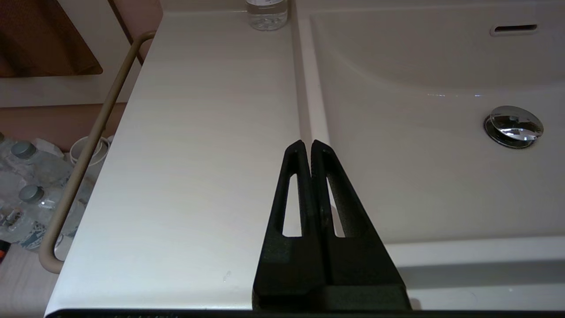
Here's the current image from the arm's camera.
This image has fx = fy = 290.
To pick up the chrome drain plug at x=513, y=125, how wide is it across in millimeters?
Approximately 69 millimeters.
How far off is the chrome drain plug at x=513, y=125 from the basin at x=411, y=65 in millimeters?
Approximately 167 millimeters.
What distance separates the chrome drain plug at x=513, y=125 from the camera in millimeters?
Approximately 408 millimeters.
